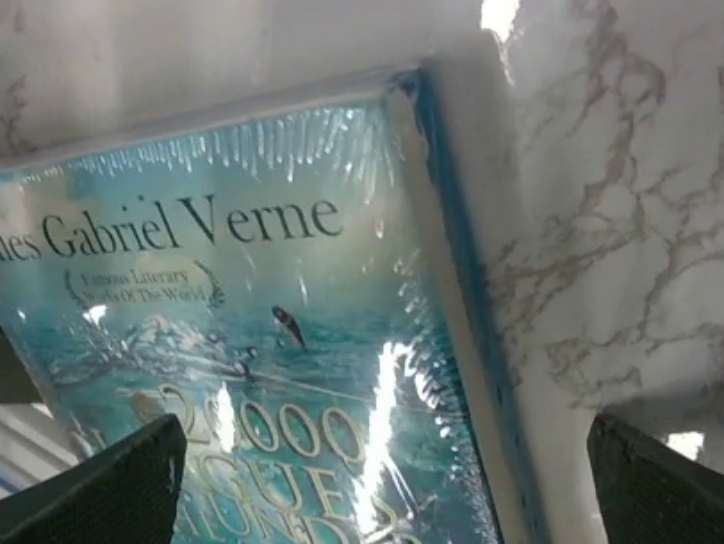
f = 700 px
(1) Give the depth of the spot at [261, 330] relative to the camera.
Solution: 14.8 centimetres.
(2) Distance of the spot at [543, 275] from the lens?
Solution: 13.7 centimetres.
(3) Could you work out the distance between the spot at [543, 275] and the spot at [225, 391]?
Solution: 7.9 centimetres.
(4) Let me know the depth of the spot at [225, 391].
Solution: 16.5 centimetres.
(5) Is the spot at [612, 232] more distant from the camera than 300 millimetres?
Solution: No.
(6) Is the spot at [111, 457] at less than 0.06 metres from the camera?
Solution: No.
